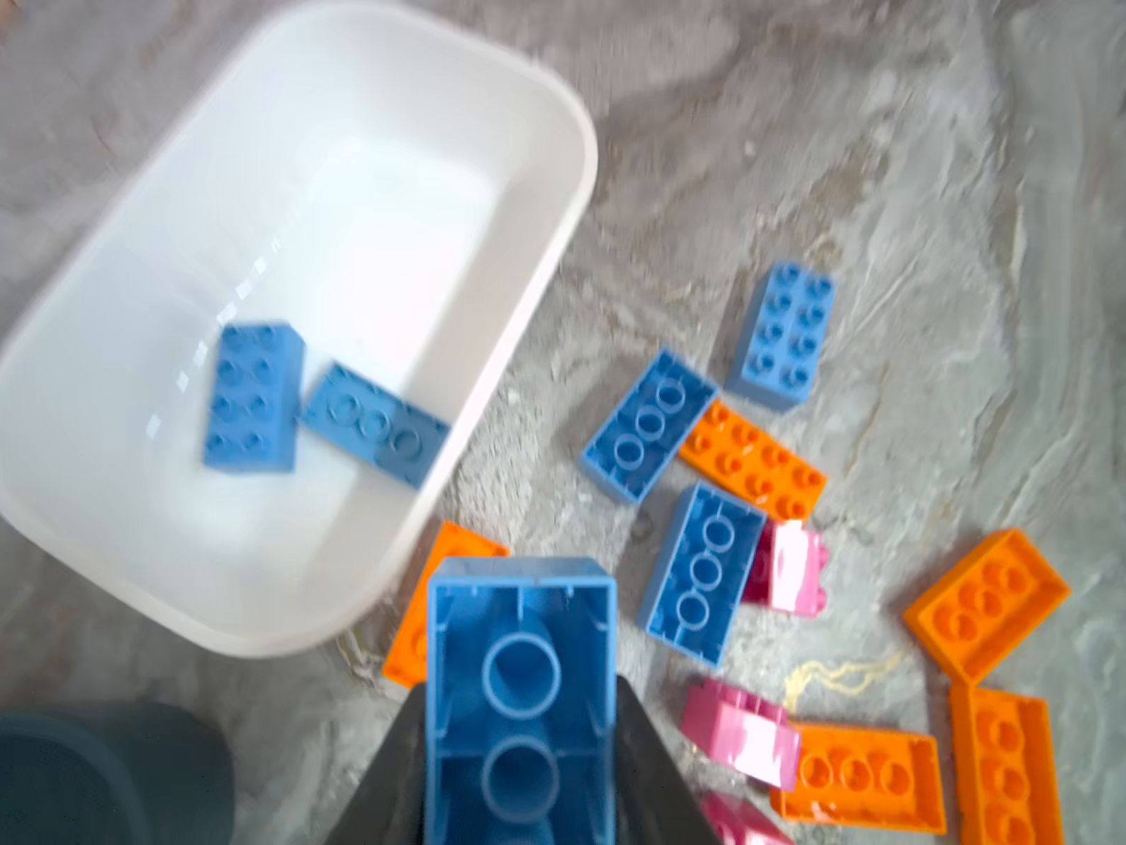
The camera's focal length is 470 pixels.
<question>How wide must the gripper open to fit around the small pink brick located at (739, 729)? Answer in a sentence.</question>
<answer>I'd put it at 2.8 cm.</answer>
<question>What is the real-world size of the orange brick located at (1003, 591) at its longest? Tell me briefly.</question>
<answer>Around 6.7 cm long.</answer>
<question>Is the small pink brick located at (739, 729) or is the orange brick located at (1003, 591) the farther one from the camera? Answer in a sentence.</question>
<answer>The orange brick is deeper.</answer>
